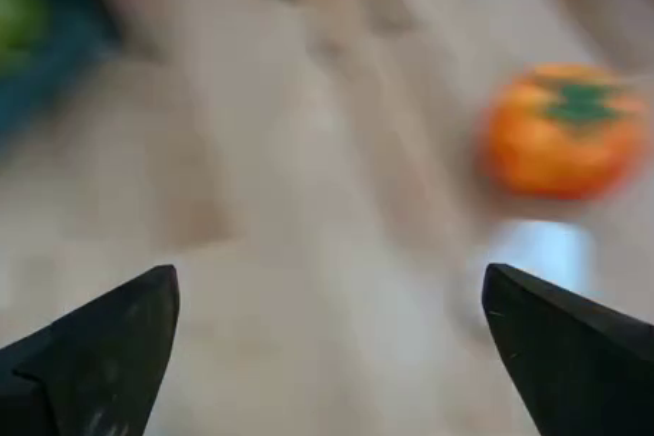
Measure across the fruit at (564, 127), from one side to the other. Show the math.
Real size: about 7.2 cm
Edge pixels: (564, 63), (564, 198)
Size in the image = 198 - 63 = 135 px
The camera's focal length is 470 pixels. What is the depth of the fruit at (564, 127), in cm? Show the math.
Distance = focal length * real size / size in the image = 470 * 7.2 / 135 = 25.1 cm
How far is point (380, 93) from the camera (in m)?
0.319
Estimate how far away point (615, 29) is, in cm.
32.3
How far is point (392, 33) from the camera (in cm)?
33.7
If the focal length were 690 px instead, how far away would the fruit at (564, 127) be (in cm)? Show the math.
Distance = focal length * real size / size in the image = 690 * 7.2 / 135 = 36.8 cm
